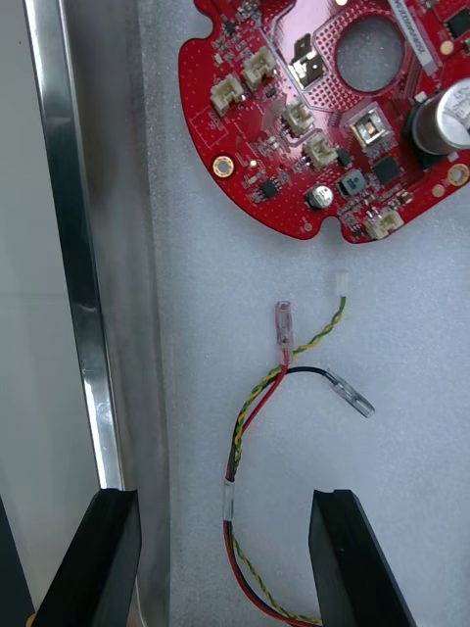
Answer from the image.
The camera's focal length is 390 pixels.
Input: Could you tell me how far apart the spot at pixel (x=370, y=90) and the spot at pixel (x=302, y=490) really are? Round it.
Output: 15 centimeters.
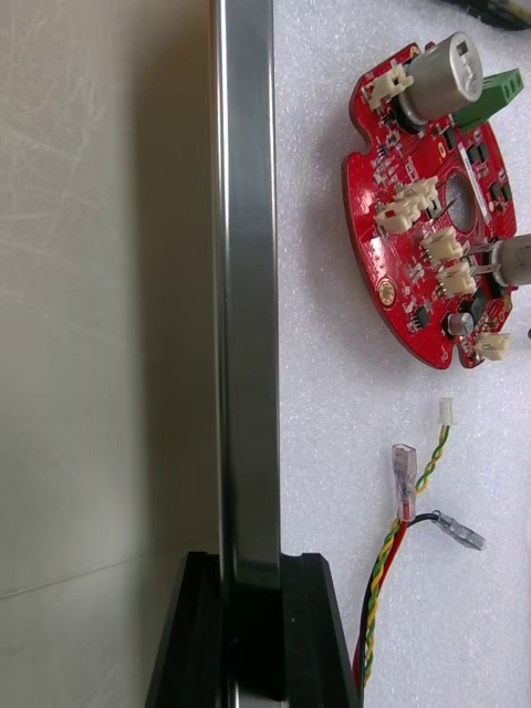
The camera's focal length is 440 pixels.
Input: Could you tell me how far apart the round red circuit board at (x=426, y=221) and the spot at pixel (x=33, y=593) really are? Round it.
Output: 16 centimeters.
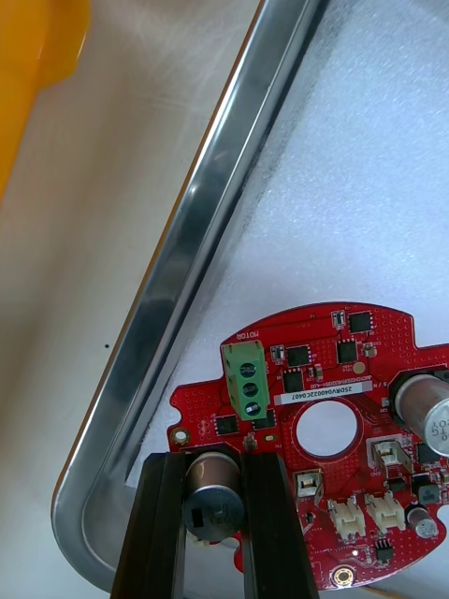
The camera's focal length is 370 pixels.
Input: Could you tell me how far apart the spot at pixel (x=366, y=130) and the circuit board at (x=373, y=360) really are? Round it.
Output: 8 centimeters.
